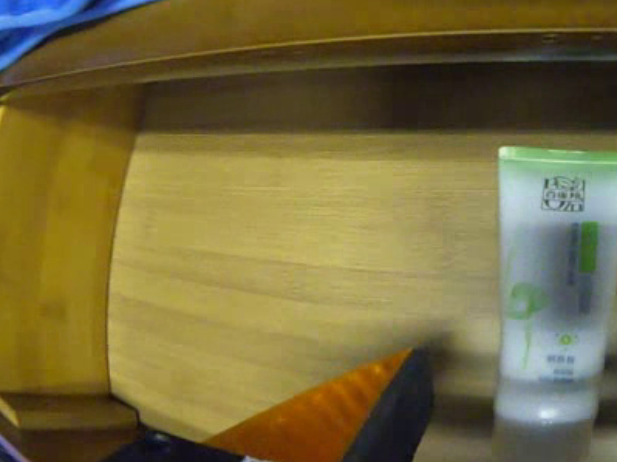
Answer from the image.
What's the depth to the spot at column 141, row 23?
Somewhere near 152 millimetres.
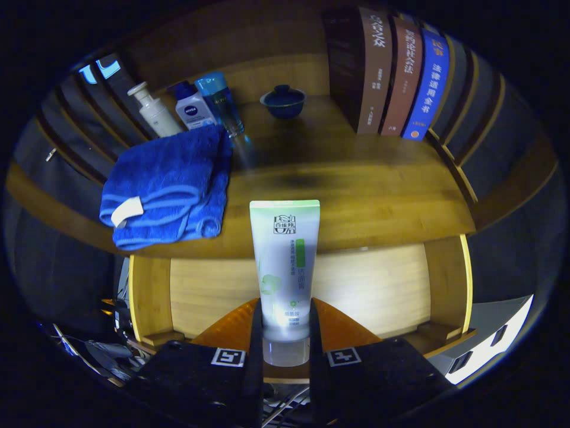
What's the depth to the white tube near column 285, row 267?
Somewhere near 100 millimetres.
